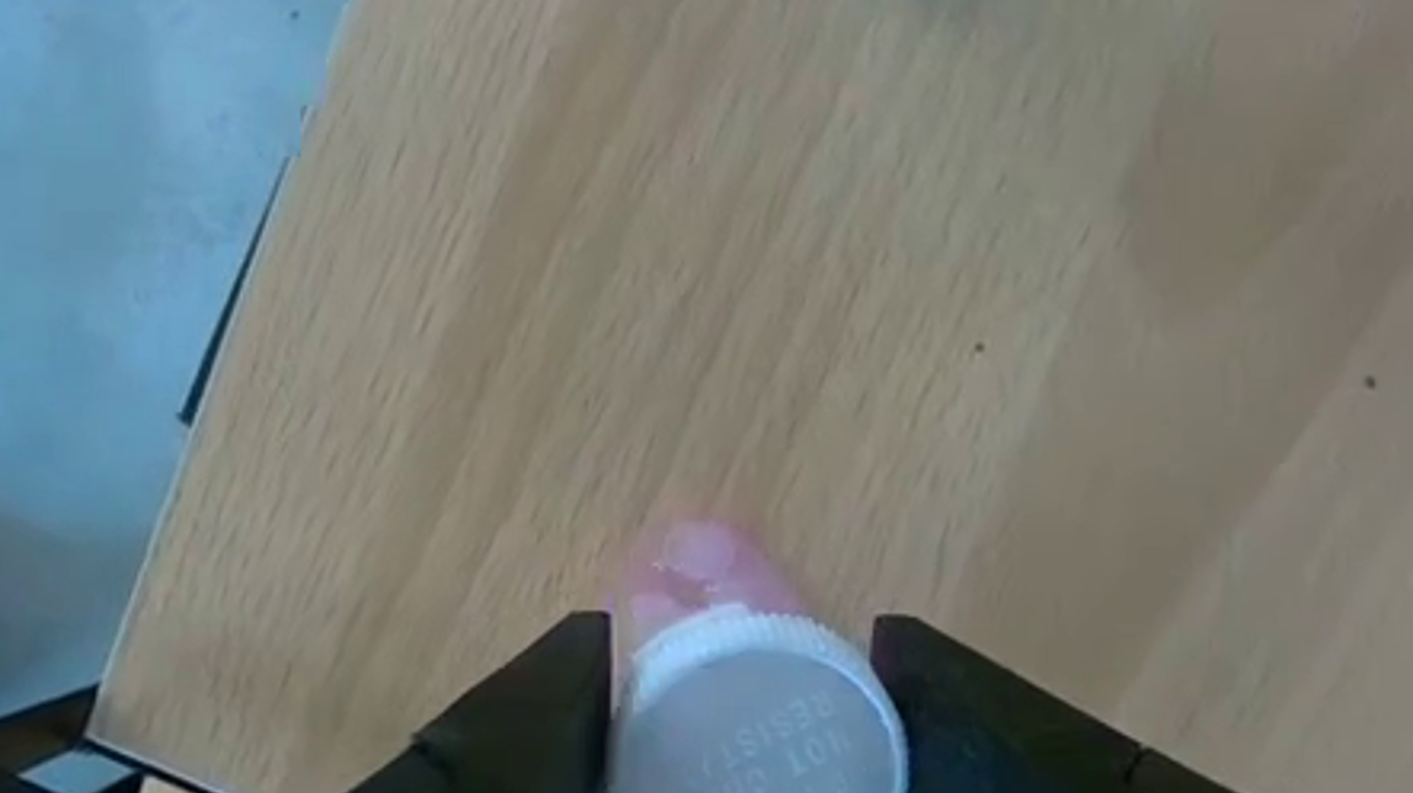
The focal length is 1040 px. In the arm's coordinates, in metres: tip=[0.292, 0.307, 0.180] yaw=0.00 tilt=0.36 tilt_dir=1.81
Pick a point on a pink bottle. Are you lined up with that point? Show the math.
Pink bottle: pixel (752, 762)
Going straight down, the gripper lands at: (760, 666)
Offset right in the image ≈ 0.000 m
Offset up in the image ≈ -0.005 m
Image right, in the arm's axes = (cos(yaw), sin(yaw)) = (cos(0.00), sin(0.00)) = (1.000, 0.000)
Image up, in the arm's axes = (-sin(yaw), cos(yaw)) = (0.000, 1.000)
Move = offset right × image right + offset up × image up = 0.000 × (1.000, 0.000) + (-0.005) × (0.000, 1.000) = (0.000, -0.005) m
New position = tip + move = (0.292, 0.307) + (0.000, -0.005) = (0.292, 0.302) m
Length of the move = √(0.000² + (-0.005)²) = 0.005 m
Lined up (within 0.02 m)? 0.005 < 0.02, so yes
